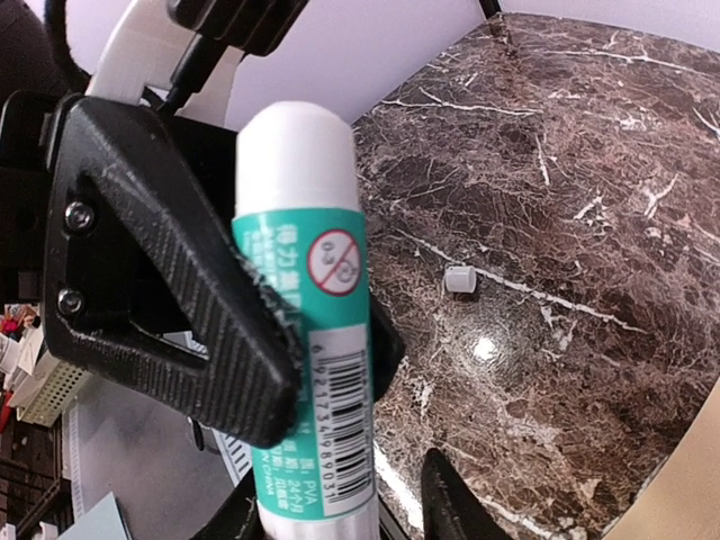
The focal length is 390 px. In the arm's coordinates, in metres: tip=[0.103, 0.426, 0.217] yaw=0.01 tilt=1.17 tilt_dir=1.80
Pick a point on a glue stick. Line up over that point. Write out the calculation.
Glue stick: pixel (298, 225)
Where the gripper would land: (351, 466)
Offset right in the picture ≈ 0.023 m, after correcting for the viewing angle (in raw pixels, the point is left of the landing spot)
Offset up in the picture ≈ 0.023 m
Picture right, in the arm's axes = (cos(yaw), sin(yaw)) = (cos(0.01), sin(0.01)) = (1.000, 0.010)
Picture up, in the arm's axes = (-sin(yaw), cos(yaw)) = (-0.010, 1.000)
Move = offset right × picture right + offset up × picture up = 0.023 × (1.000, 0.010) + 0.023 × (-0.010, 1.000) = (0.023, 0.023) m
New position = tip + move = (0.103, 0.426) + (0.023, 0.023) = (0.126, 0.449) m
Distance to move = √(0.023² + 0.023²) = 0.033 m
Already lined up (within 0.02 m)? 0.033 ≥ 0.02, so no
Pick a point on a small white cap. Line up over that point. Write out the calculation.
Small white cap: pixel (296, 149)
Where the gripper would land: (351, 466)
Offset right in the picture ≈ 0.025 m, after correcting for the viewing angle (in raw pixels, the point is left of the landing spot)
Offset up in the picture ≈ 0.034 m
Picture right, in the arm's axes = (cos(yaw), sin(yaw)) = (cos(0.01), sin(0.01)) = (1.000, 0.010)
Picture up, in the arm's axes = (-sin(yaw), cos(yaw)) = (-0.010, 1.000)
Move = offset right × picture right + offset up × picture up = 0.025 × (1.000, 0.010) + 0.034 × (-0.010, 1.000) = (0.025, 0.034) m
New position = tip + move = (0.103, 0.426) + (0.025, 0.034) = (0.128, 0.460) m
Distance to move = √(0.025² + 0.034²) = 0.042 m
Already lined up (within 0.02 m)? 0.042 ≥ 0.02, so no
